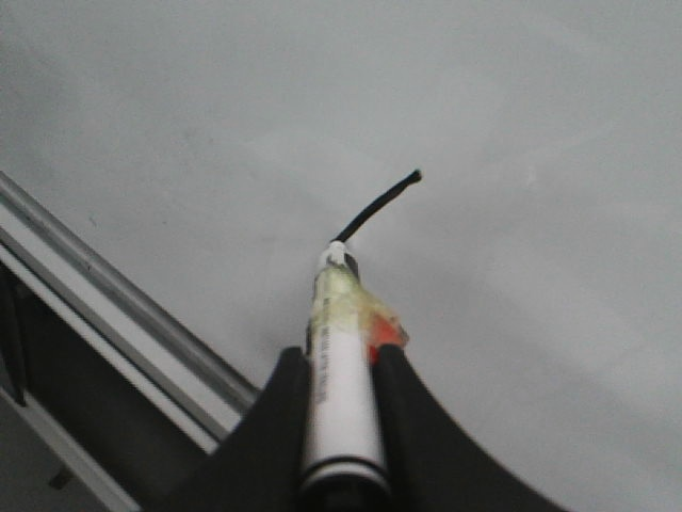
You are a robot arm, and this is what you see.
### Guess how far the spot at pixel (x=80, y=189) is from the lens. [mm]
303mm

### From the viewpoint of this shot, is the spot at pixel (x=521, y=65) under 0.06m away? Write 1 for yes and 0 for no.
0

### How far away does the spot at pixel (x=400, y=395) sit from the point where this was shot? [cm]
9.0cm

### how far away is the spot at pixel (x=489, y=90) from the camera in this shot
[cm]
14.8cm

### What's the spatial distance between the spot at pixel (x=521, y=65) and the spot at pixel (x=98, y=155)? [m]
0.222m

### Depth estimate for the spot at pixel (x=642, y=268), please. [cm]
14.5cm

